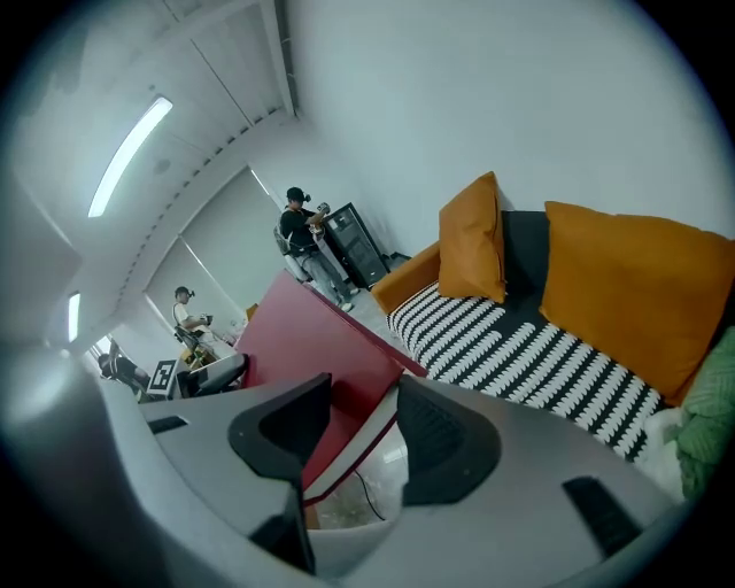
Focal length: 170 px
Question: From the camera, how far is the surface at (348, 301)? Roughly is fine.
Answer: 2.2 m

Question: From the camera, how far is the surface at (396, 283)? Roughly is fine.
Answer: 1.0 m

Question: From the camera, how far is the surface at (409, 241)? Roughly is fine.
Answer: 1.9 m

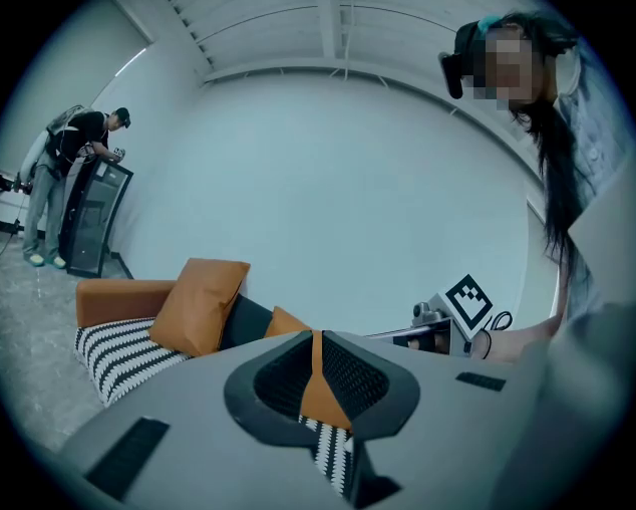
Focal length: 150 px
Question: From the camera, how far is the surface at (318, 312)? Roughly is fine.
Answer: 0.7 m

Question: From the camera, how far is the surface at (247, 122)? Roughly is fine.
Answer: 0.9 m

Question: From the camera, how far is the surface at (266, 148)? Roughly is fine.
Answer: 0.9 m

